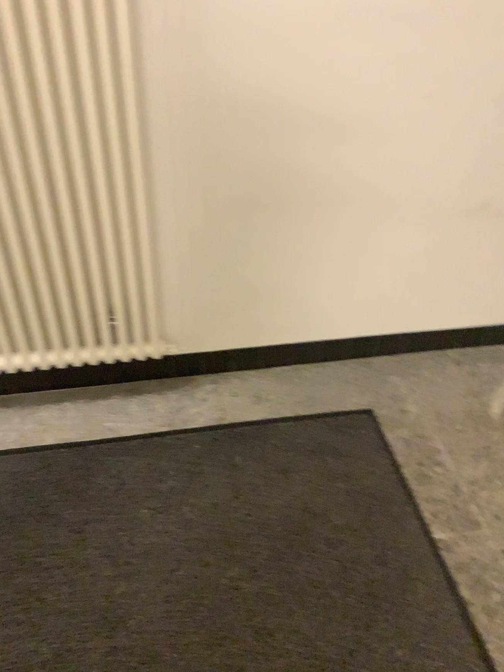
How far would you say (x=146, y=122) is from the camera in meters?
1.50

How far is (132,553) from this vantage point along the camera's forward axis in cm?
149

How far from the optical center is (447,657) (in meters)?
1.31

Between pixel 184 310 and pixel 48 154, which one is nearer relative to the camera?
pixel 48 154

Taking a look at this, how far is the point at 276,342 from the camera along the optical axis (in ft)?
6.61

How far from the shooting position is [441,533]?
5.09 ft

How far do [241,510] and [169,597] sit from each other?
29 centimetres

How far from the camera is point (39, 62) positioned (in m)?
1.29

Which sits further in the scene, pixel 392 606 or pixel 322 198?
pixel 322 198

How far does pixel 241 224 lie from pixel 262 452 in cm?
65

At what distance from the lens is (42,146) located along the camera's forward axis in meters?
1.43

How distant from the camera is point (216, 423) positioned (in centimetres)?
185

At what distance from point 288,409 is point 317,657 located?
2.45 ft

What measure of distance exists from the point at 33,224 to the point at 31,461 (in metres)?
0.66

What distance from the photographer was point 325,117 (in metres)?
1.57

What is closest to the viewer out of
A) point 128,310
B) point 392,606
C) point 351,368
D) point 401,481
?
point 392,606

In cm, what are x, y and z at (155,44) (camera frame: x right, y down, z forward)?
(-22, -67, 139)

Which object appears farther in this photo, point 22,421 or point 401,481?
point 22,421

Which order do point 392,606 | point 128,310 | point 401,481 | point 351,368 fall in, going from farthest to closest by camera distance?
point 351,368 > point 128,310 > point 401,481 > point 392,606

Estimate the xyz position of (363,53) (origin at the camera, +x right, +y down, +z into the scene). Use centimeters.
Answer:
(27, -69, 148)

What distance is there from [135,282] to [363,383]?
0.80 meters

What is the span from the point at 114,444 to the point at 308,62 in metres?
1.16

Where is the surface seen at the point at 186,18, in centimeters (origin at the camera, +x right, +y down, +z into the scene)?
(-15, -72, 137)
